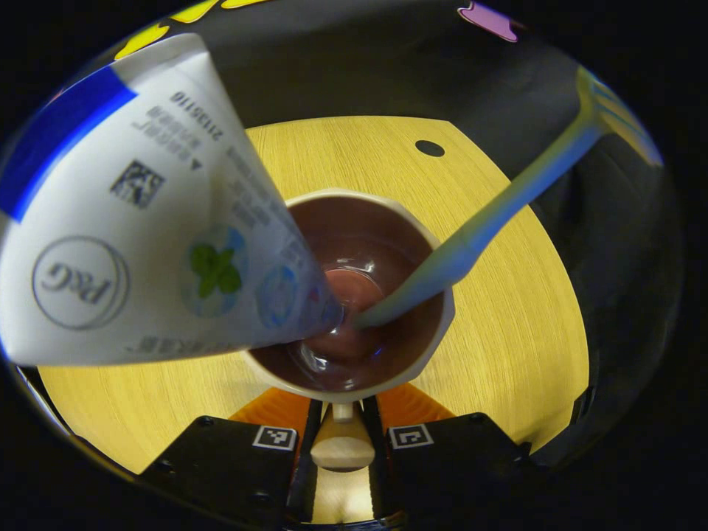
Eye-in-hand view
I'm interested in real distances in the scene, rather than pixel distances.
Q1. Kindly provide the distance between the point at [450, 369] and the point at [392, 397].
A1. 15.3 centimetres

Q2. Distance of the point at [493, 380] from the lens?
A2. 20.3 centimetres

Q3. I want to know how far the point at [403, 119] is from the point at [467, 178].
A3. 18.9 centimetres

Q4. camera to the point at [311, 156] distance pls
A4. 31.7 centimetres

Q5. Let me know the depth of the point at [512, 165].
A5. 35.3 centimetres

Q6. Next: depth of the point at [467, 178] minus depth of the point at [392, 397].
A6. 23.7 centimetres

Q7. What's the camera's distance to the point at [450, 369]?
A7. 20.8 centimetres

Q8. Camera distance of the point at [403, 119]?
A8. 37.4 centimetres

